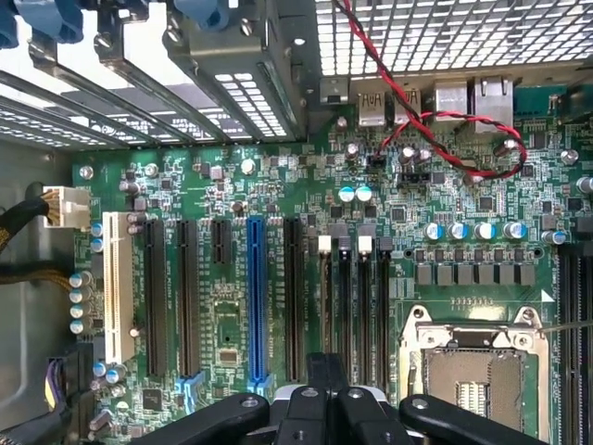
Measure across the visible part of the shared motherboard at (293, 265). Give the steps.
Physical size ≈ 27.9 cm
Opposite edges: (76, 265), (570, 265)
Apparent size = 570 − 76 = 494 px
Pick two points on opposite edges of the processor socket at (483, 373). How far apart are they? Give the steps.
Physical size ≈ 7.8 cm
Opposite edges: (398, 372), (548, 374)
Apparent size = √((548 − 398)² + (374 − 372)²) = 150 px
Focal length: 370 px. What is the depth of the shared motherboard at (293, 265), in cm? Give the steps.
Distance from the camera = focal length × physical size ÷ apparent size = 370 × 27.9 ÷ 494 = 20.9 cm
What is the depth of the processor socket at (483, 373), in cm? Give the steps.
Distance from the camera = focal length × physical size ÷ apparent size = 370 × 7.8 ÷ 150 = 19.2 cm
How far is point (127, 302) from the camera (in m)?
0.211
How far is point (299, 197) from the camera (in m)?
0.207
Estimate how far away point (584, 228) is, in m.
0.184
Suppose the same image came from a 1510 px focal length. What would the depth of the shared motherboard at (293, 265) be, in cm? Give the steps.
Distance from the camera = focal length × physical size ÷ apparent size = 1510 × 27.9 ÷ 494 = 85.3 cm
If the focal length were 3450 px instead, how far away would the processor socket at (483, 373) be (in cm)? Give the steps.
Distance from the camera = focal length × physical size ÷ apparent size = 3450 × 7.8 ÷ 150 = 179.4 cm
